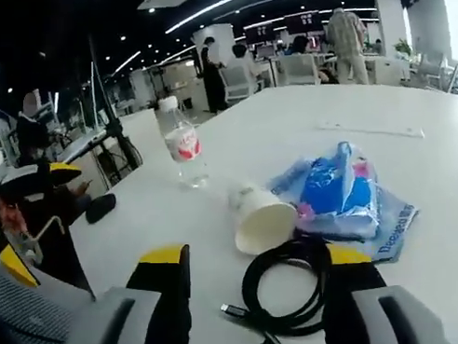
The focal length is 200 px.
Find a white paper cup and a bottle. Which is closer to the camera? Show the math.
White paper cup: pixel (265, 221), depth ≈ 21.1 cm
Bottle: pixel (181, 137), depth ≈ 32.1 cm
Comparison: 21.1 < 32.1
Answer: white paper cup
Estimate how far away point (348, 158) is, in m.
0.237
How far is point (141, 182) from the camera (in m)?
0.449
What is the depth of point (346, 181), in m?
0.211
